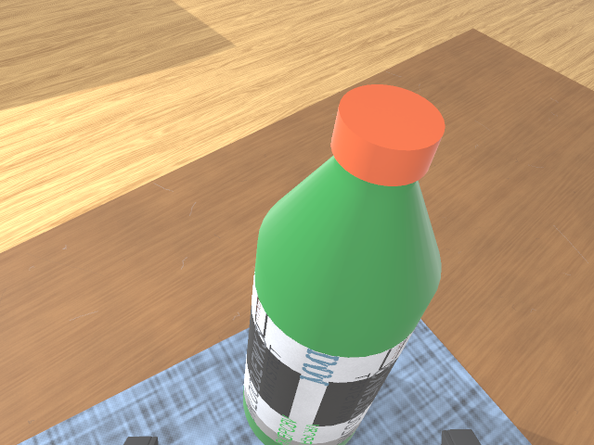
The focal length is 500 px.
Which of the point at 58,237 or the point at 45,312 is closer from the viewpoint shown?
the point at 45,312

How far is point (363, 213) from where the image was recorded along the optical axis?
148 mm

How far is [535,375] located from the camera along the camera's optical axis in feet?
1.025

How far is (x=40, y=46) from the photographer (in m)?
1.791

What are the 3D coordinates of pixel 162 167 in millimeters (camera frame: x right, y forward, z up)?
(-389, 1460, 160)

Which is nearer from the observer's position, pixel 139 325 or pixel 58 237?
pixel 139 325

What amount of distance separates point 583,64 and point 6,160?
2259 millimetres

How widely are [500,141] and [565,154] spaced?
0.061 m

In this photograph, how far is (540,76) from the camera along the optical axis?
562 millimetres

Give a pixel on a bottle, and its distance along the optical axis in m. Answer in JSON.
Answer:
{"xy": [343, 273], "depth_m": 0.155}

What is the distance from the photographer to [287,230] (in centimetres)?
16.6

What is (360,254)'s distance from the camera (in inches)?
6.01

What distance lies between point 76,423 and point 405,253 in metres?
0.204

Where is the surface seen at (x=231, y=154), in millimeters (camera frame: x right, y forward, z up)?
(-54, 415, 56)

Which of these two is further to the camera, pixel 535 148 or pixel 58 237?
pixel 535 148

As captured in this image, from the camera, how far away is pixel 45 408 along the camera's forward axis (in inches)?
10.45

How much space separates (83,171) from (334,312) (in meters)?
1.401

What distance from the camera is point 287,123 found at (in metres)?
0.451
